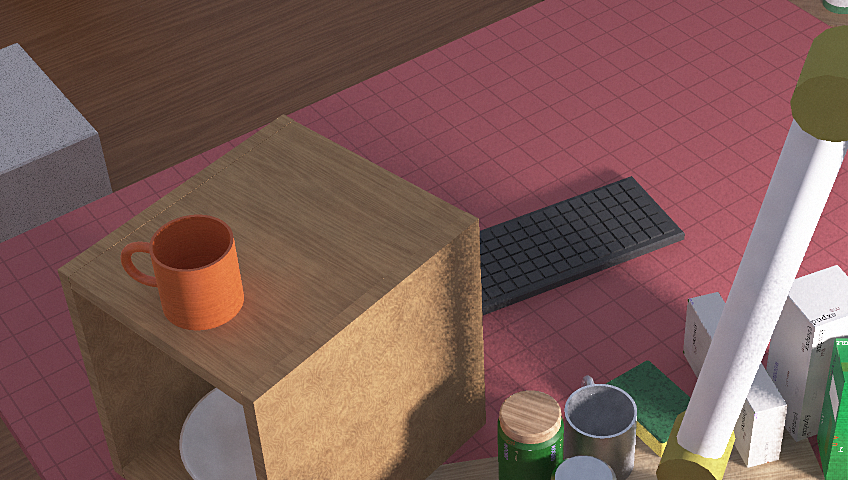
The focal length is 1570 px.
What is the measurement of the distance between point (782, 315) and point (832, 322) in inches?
2.73

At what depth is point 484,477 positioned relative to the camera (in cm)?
173.8

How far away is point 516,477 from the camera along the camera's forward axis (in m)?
1.63

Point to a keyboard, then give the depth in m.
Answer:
(570, 242), 1.990 m

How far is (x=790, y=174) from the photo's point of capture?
130.5cm

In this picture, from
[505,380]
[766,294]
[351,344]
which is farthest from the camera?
[505,380]

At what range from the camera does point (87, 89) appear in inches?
133.35

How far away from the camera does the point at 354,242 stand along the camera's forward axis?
5.151 feet

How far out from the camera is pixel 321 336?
4.838 feet

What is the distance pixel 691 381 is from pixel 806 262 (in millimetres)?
256

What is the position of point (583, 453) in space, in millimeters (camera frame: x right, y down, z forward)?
(171, 229, 1689)

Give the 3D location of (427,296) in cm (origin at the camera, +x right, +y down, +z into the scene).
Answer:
(0.4, 5.7, 157.4)

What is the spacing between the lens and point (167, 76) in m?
3.41

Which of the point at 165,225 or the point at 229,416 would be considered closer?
the point at 165,225

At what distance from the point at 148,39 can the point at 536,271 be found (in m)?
1.80

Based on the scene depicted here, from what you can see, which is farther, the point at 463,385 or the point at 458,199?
the point at 458,199

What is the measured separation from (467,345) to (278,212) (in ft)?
0.83

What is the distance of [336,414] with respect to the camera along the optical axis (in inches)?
60.50
